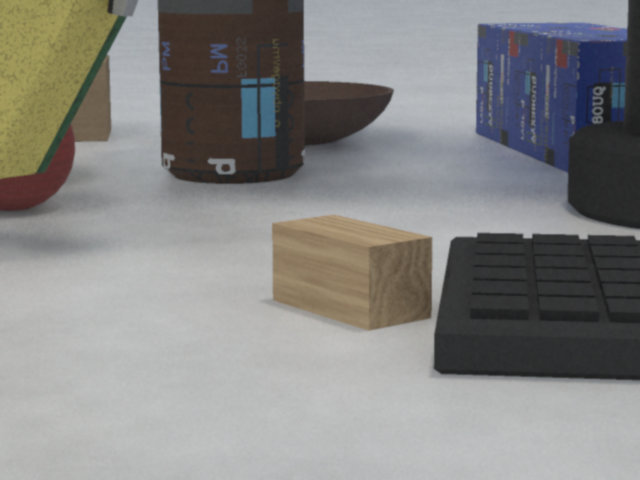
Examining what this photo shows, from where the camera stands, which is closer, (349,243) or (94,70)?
(349,243)

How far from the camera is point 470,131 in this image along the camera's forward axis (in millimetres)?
937

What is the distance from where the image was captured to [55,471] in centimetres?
33.1

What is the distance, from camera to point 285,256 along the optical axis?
1.580ft

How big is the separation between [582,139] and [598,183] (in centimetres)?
2.5

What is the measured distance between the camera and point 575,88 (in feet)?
2.449

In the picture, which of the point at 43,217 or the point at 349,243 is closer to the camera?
the point at 349,243

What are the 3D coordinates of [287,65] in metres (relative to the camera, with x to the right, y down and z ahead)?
(-0.016, -0.086, 0.728)

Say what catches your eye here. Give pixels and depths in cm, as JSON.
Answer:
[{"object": "block", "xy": [352, 271], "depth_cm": 45.4}]

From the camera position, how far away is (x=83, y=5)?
52.8 cm

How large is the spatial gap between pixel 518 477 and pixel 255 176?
1.373 feet

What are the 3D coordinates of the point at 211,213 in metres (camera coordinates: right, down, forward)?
(-0.048, -0.012, 0.651)

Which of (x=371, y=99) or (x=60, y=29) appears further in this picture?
(x=371, y=99)

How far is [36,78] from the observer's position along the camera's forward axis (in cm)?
53.5

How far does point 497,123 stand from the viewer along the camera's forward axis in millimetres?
879

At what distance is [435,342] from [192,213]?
267 mm

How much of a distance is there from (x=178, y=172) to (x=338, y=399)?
0.370 meters

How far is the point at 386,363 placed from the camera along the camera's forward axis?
1.365ft
